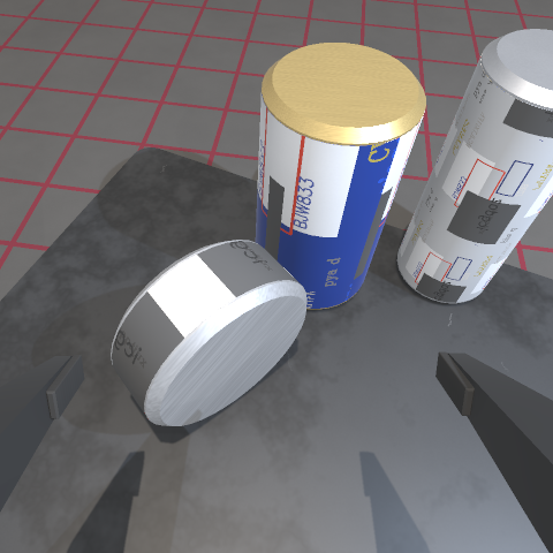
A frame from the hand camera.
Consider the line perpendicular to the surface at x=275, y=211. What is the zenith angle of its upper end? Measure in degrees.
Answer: 90
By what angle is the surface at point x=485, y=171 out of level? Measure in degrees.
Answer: 90
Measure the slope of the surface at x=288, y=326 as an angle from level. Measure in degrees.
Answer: 90
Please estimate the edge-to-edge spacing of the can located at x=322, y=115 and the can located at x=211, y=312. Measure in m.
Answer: 0.01
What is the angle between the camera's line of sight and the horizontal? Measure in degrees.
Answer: 54
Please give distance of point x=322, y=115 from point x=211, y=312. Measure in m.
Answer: 0.08
